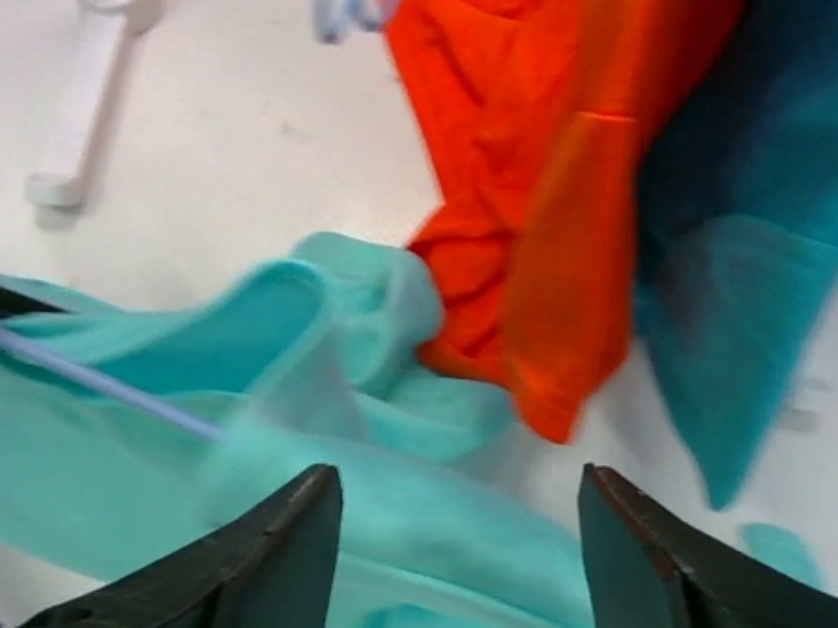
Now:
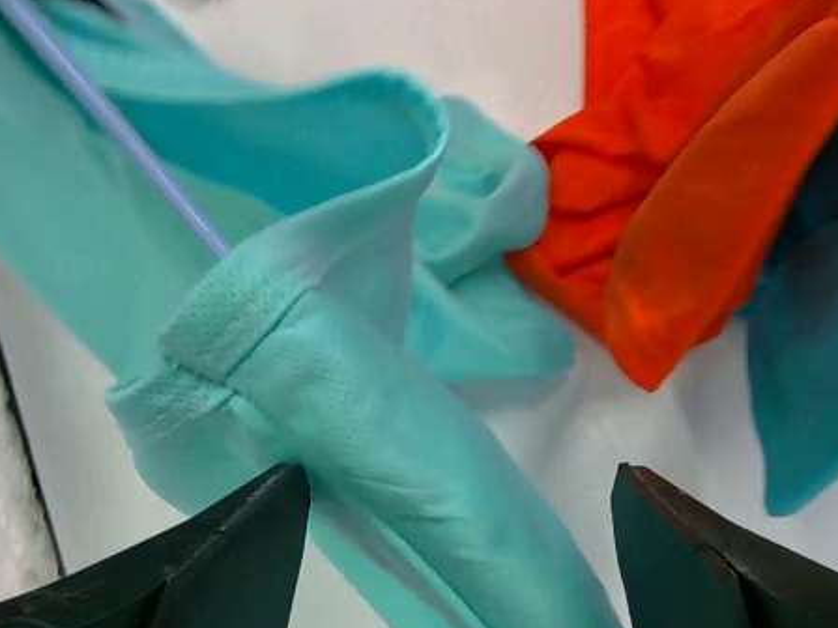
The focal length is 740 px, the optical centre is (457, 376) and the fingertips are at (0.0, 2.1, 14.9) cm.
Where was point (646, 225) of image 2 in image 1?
[515, 302]
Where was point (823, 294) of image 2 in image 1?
[686, 305]
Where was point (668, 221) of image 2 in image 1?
[529, 296]
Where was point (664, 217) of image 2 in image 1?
[526, 293]
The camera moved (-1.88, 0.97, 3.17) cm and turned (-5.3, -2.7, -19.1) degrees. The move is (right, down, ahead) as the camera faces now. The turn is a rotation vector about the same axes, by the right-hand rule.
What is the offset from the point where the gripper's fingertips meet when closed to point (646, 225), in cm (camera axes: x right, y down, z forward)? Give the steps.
Same point in image 1: (515, 302)
Lens distortion: small
Corrected for the turn = (515, 302) rotated by (5.3, 2.7, 19.1) degrees = (583, 262)
Parallax in x = 583 - 646 = -63 px
Pixels from centre = 583 - 457 = 126 px
Depth = (focal length * move right - pixels from centre * move ahead) / parallax = (740 * (-1.88) - 126 * 3.17) / (-63) = (-1391.2 - 399.42) / (-63) = -1790.62 / (-63) = 28.4 cm
Right of the camera = (x - centre x) * depth / focal length = (646 - 457) * 28.4 / 740 = 7.3 cm
Down from the camera = (y - centre y) * depth / focal length = (225 - 376) * 28.4 / 740 = -5.8 cm
Offset = (right, down, depth) - fingertips = (7.3, -5.8, 28.4) - (0.0, 2.1, 14.9) = (7.3, -7.9, 13.5) cm
Would the fingertips close on that exact spot? no
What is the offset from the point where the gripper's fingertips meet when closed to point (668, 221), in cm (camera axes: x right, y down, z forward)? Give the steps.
Same point in image 1: (529, 296)
Lens distortion: small
Corrected for the turn = (529, 296) rotated by (5.3, 2.7, 19.1) degrees = (599, 261)
Parallax in x = 599 - 668 = -69 px
Pixels from centre = 599 - 457 = 142 px
Depth = (focal length * move right - pixels from centre * move ahead) / parallax = (740 * (-1.88) - 142 * 3.17) / (-69) = (-1391.2 - 450.14) / (-69) = -1841.34 / (-69) = 26.7 cm
Right of the camera = (x - centre x) * depth / focal length = (668 - 457) * 26.7 / 740 = 7.6 cm
Down from the camera = (y - centre y) * depth / focal length = (221 - 376) * 26.7 / 740 = -5.6 cm
Offset = (right, down, depth) - fingertips = (7.6, -5.6, 26.7) - (0.0, 2.1, 14.9) = (7.6, -7.7, 11.8) cm
Would the fingertips close on that exact spot? no
